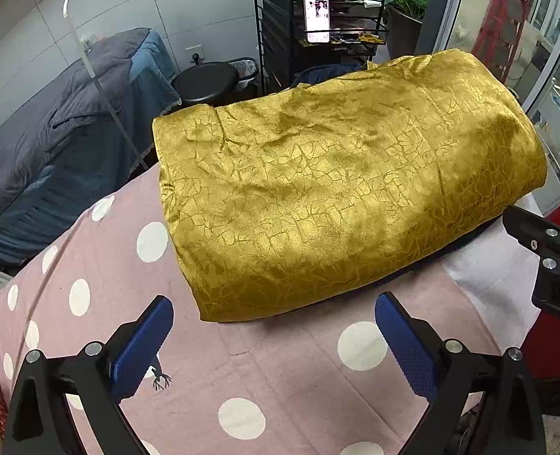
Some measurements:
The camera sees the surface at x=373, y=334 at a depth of 0.309 m.
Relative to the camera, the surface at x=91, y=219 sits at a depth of 0.429 m.
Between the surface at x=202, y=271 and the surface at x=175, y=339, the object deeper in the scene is the surface at x=175, y=339.
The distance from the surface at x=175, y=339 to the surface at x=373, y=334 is 0.286 m.
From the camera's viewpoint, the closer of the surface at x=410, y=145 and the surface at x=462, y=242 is the surface at x=410, y=145.
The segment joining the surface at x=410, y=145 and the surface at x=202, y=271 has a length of 0.218 m.
